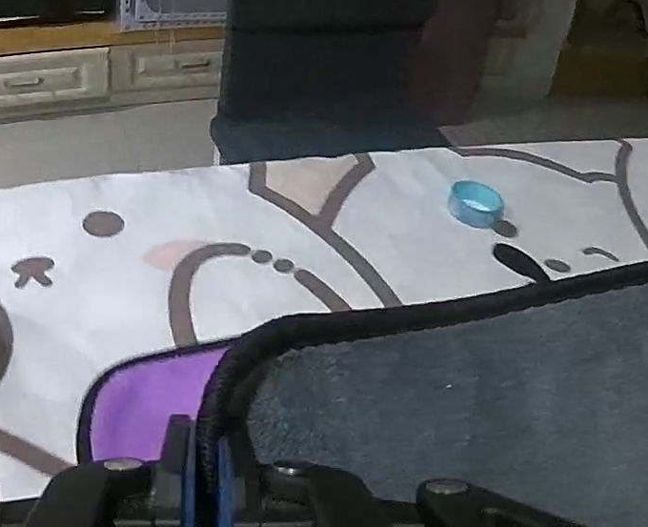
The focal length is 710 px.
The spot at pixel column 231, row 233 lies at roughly 41.7 centimeters from the camera.
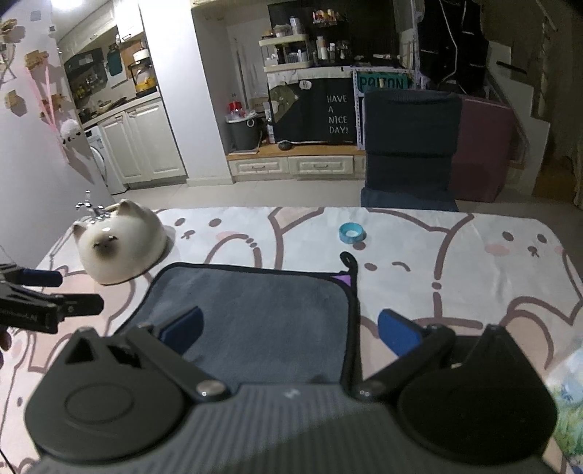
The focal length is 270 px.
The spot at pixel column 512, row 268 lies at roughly 31.1 centimeters from the camera.
